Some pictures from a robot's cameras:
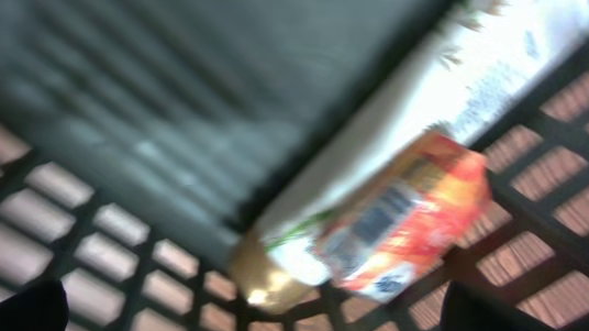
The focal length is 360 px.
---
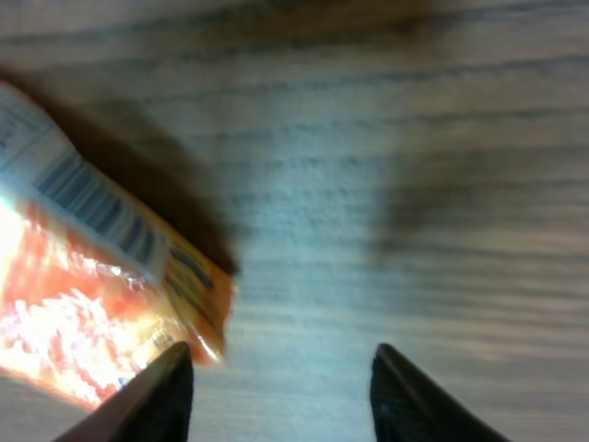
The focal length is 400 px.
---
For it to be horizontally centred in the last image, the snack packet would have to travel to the right.
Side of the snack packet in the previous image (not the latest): right.
